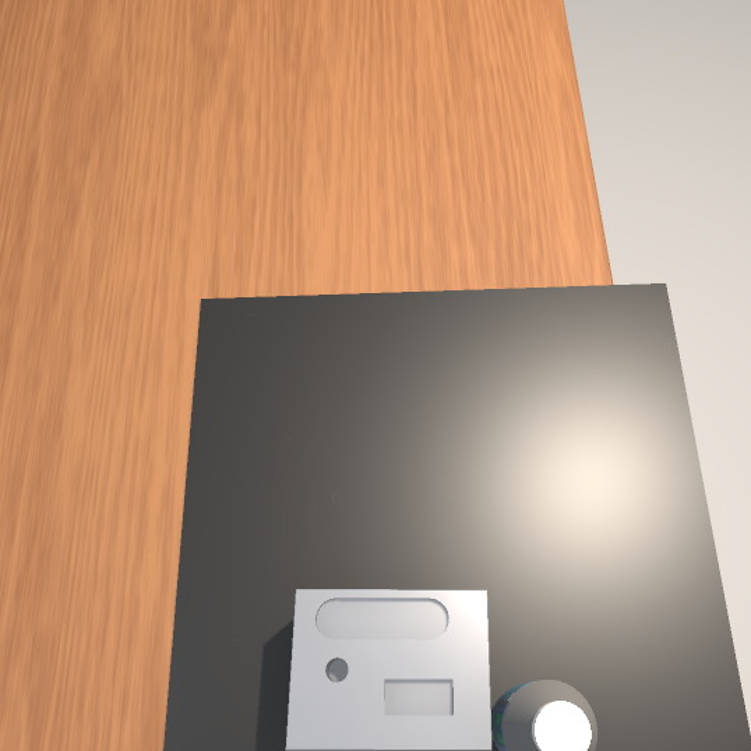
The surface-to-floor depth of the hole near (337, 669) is 20mm.
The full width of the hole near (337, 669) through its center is 14mm.
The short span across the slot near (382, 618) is 25mm.
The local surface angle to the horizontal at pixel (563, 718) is 0°.
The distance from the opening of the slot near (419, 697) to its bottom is 6mm.
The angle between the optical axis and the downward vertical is 23°.
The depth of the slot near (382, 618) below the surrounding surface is 4mm.
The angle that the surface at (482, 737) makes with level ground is 0°.
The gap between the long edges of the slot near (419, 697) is 21mm.
